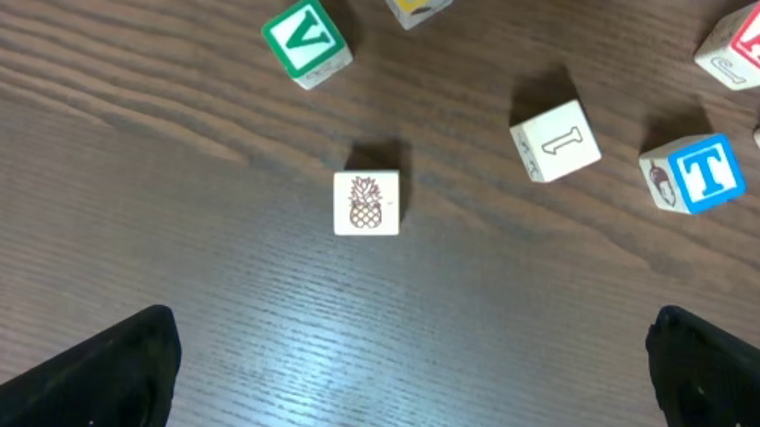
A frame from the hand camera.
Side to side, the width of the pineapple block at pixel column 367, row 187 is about 30 millimeters.
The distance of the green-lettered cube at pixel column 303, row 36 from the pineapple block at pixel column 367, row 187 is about 76 millimeters.
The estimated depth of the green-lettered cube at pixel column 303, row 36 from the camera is 229 millimeters.
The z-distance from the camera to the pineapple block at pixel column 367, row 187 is 228 millimeters.
